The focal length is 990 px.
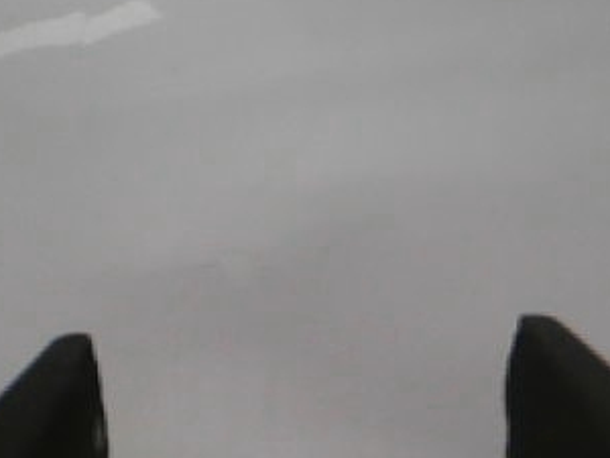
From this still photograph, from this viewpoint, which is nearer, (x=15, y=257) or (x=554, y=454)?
(x=554, y=454)

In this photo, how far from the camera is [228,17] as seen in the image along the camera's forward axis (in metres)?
0.210

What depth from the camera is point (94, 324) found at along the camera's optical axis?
241mm

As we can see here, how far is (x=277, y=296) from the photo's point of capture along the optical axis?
222mm

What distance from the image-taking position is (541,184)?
0.642ft

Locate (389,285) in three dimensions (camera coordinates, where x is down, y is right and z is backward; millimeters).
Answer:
(12, 18, -212)

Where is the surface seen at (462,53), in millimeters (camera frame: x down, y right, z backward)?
(-35, 32, -199)

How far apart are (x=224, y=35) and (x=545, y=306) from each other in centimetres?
8.7

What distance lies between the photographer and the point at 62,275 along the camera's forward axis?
24.0 centimetres

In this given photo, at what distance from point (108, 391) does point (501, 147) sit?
0.113 m

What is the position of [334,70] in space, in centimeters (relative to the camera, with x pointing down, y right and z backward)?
(-3.3, 0.6, -20.4)

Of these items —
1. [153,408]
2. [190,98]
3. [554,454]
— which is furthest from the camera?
[153,408]

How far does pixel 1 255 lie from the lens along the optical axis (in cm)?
24.5

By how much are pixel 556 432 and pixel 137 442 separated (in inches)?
6.44

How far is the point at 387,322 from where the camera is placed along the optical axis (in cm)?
21.4

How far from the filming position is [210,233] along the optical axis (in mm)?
223

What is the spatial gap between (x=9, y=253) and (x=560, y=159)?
13.3 centimetres

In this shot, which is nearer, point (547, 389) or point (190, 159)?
point (547, 389)

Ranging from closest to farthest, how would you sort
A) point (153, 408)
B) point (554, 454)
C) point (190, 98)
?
point (554, 454), point (190, 98), point (153, 408)

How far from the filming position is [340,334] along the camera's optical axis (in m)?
0.219

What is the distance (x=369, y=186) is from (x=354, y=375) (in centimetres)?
4.3

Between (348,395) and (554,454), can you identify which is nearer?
(554,454)

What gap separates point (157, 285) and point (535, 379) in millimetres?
138
